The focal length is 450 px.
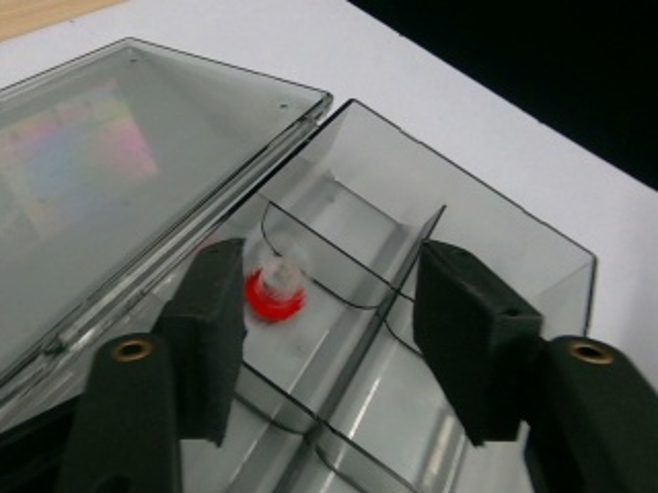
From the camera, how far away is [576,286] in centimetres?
18.5

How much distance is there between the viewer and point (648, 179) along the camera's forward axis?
1.209 ft

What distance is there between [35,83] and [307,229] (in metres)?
0.143

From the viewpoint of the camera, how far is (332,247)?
0.180 meters

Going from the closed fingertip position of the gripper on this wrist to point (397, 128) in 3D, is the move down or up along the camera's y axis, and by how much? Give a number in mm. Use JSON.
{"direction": "up", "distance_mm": 59}

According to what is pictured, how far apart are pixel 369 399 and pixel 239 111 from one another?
13.0 centimetres

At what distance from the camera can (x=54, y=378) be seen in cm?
9.7

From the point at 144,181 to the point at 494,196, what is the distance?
0.469 ft

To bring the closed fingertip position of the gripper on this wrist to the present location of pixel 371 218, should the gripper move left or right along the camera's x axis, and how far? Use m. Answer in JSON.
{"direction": "right", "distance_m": 0.020}

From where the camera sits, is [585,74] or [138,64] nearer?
[138,64]

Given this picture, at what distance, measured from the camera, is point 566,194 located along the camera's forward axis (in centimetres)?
29.7

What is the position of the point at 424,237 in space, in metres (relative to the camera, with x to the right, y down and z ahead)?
(0.042, -0.004, 0.204)

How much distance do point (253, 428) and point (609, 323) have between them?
0.194m

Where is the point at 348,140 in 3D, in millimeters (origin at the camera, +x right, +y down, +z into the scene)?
(9, -49, 209)

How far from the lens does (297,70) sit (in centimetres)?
27.6

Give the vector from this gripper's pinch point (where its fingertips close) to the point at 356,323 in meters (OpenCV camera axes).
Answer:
(0.011, 0.024, 0.071)

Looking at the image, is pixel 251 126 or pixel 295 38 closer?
pixel 251 126

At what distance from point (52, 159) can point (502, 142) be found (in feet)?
0.873

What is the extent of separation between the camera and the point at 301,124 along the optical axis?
179 mm

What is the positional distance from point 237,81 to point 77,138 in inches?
3.03

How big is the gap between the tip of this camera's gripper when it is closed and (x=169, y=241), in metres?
0.051

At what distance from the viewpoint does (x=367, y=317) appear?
0.616 feet

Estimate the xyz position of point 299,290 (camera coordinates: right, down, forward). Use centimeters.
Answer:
(-1.2, 1.8, 18.1)

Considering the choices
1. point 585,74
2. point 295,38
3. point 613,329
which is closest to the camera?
point 613,329

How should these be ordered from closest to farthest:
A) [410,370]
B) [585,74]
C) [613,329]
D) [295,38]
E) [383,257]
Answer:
[410,370], [383,257], [613,329], [295,38], [585,74]

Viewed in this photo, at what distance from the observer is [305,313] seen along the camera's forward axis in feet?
0.585
